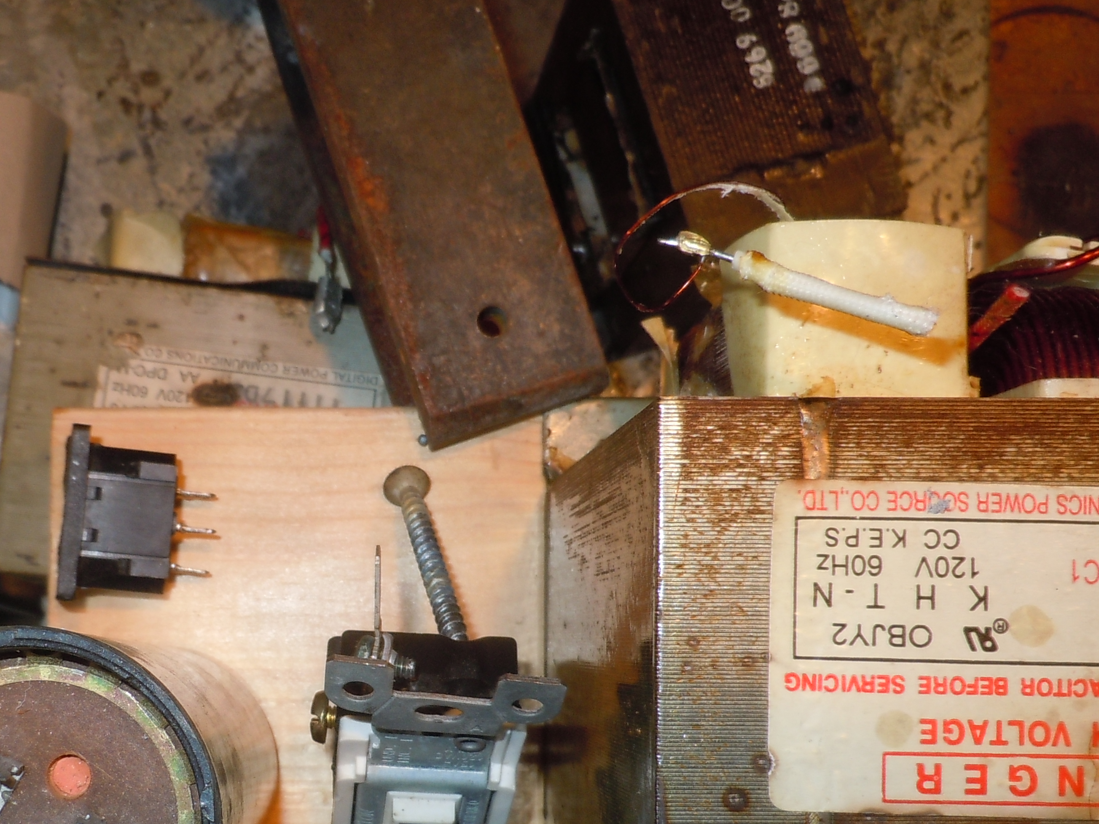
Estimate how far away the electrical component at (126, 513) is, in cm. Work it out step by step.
Endpoints: (73, 424), (73, 598)
Real size ≈ 3.2 cm
Apparent size = 598 - 424 = 174 px
Focal length ≈ 1470 px
Depth = focal length * real size / apparent size = 1470 * 3.2 / 174 = 27.0 cm
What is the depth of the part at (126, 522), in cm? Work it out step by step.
Endpoints: (73, 424), (72, 599)
Real size ≈ 3.2 cm
Apparent size = sqrt((73 - 72)^2 + (599 - 424)^2) = 175 px
Depth = focal length * real size / apparent size = 1470 * 3.2 / 175 = 26.9 cm
